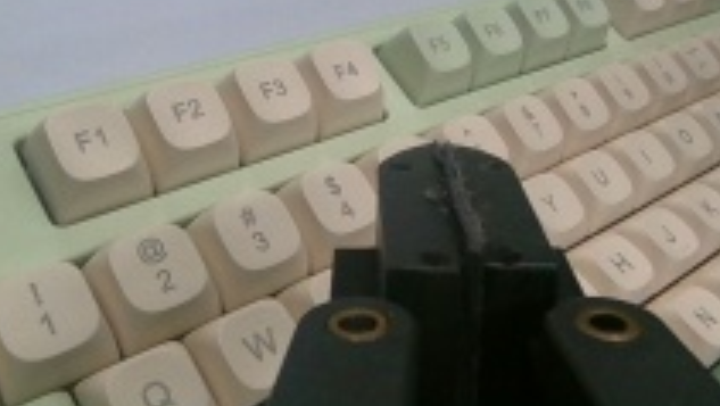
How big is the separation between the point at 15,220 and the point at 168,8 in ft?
0.35

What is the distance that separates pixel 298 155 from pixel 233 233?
0.03 meters

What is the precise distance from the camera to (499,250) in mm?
78

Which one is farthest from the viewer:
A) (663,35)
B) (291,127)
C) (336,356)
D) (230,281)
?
(663,35)

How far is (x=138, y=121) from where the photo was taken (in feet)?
0.45

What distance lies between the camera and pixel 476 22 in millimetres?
185

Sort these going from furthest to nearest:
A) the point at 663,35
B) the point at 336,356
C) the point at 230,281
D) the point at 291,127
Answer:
1. the point at 663,35
2. the point at 291,127
3. the point at 230,281
4. the point at 336,356

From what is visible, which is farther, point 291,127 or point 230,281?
point 291,127

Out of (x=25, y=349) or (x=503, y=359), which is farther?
(x=25, y=349)

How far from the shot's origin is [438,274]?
0.08 metres

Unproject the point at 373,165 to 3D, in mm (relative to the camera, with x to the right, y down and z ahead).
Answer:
(3, -8, 150)

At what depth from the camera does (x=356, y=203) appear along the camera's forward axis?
14.3 cm

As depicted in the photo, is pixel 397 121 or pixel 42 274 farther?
pixel 397 121

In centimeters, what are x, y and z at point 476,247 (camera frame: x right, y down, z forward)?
(1.2, 0.5, 7.8)

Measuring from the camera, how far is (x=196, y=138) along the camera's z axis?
13.8 cm

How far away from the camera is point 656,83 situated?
7.91 inches

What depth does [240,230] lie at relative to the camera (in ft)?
0.43

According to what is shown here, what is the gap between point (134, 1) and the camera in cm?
21.3

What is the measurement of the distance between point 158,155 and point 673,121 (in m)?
0.14

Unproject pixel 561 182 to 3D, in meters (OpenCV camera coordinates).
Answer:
(0.046, -0.005, 0.168)

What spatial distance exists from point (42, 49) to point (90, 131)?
7.6cm

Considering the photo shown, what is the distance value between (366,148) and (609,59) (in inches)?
3.58

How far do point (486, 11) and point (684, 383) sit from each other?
0.461 ft
